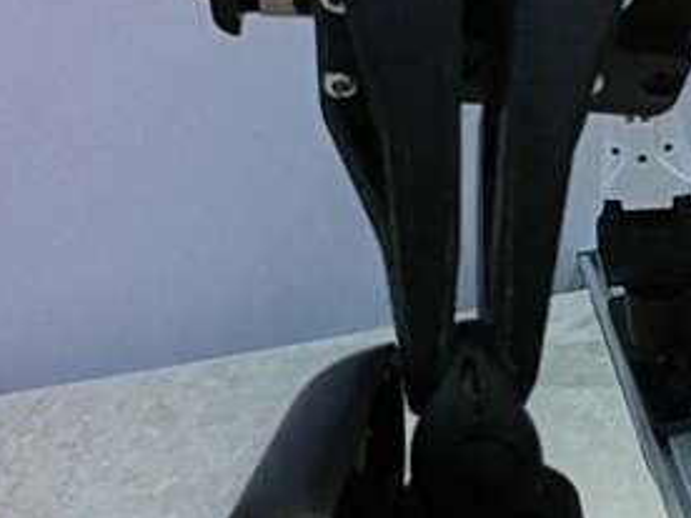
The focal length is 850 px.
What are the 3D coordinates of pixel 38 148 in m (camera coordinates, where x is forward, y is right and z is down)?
(0.841, -0.318, -0.111)

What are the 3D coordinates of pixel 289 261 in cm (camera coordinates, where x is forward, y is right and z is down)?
(85.4, -5.6, 0.2)

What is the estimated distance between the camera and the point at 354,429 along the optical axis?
9.2 cm

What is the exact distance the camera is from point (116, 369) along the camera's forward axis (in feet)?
3.07

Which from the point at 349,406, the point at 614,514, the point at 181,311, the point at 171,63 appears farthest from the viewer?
the point at 181,311

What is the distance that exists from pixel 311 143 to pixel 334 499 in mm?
739

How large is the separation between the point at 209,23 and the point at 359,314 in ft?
1.06

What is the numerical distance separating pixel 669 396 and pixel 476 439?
1.694ft

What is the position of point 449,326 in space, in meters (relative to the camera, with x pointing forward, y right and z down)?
(0.103, 0.013, 0.008)

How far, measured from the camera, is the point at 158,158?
82.9 centimetres

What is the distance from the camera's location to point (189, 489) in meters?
0.64

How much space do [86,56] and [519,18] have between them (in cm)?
76.4

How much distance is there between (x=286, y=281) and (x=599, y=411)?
37.5 centimetres

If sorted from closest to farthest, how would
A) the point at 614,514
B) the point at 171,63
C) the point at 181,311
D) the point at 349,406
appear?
1. the point at 349,406
2. the point at 614,514
3. the point at 171,63
4. the point at 181,311

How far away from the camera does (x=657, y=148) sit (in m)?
0.52

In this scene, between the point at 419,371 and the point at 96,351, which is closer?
the point at 419,371

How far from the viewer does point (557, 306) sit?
0.75 m

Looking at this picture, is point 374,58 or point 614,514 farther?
point 614,514

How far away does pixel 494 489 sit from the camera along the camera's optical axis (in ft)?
0.31

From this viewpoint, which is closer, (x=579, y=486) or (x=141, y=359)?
(x=579, y=486)

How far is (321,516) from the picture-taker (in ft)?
0.25

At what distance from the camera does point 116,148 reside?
83.1 centimetres

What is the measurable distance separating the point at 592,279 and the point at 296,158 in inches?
11.88
